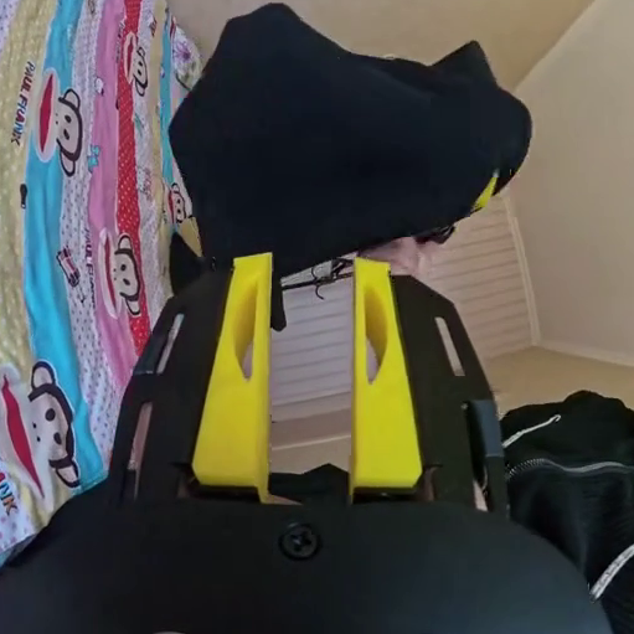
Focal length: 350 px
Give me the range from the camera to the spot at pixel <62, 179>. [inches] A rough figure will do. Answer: 23 in, roughly.
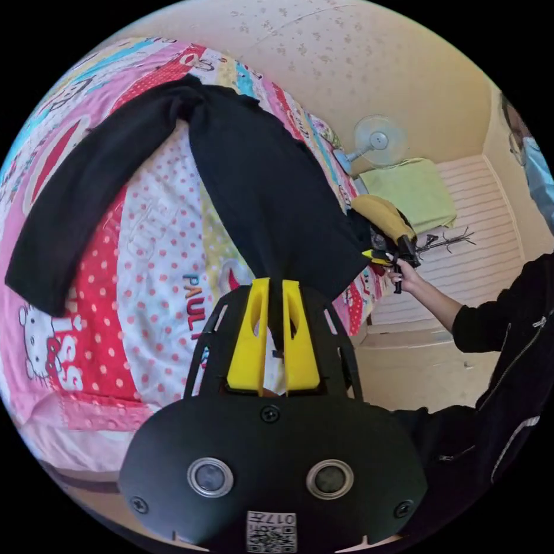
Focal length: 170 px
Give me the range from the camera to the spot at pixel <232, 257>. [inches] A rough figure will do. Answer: 11 in, roughly.
